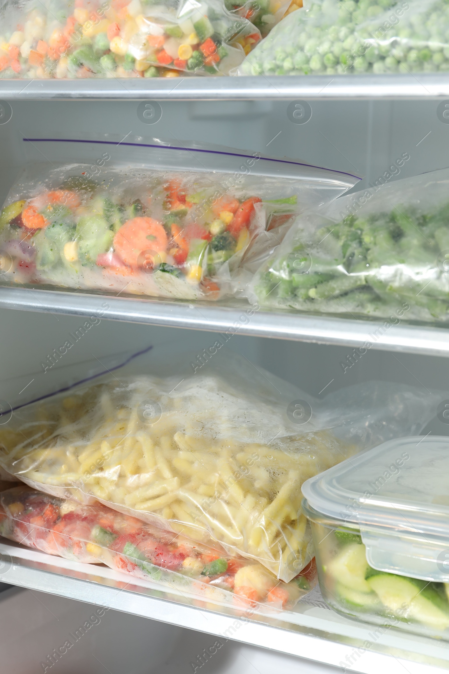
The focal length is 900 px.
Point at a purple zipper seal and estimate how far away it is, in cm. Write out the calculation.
Pixel: (181, 149)
Endpoints: (22, 138), (359, 176)
Span in the image = sqrt((359 - 22)^2 + (176 - 138)^2) = 339 px
Actual span ≈ 25.5 cm
Depth = focal length * actual span / span in the image = 900 * 25.5 / 339 = 67.7 cm
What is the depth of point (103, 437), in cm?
71.1
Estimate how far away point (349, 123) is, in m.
0.853
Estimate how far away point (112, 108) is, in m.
0.860
